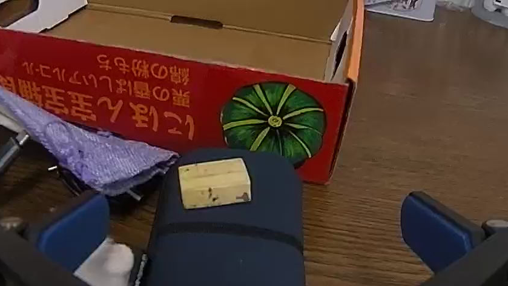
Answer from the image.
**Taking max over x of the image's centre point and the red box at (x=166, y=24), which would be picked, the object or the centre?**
the centre

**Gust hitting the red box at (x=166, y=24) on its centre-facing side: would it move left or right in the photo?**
left

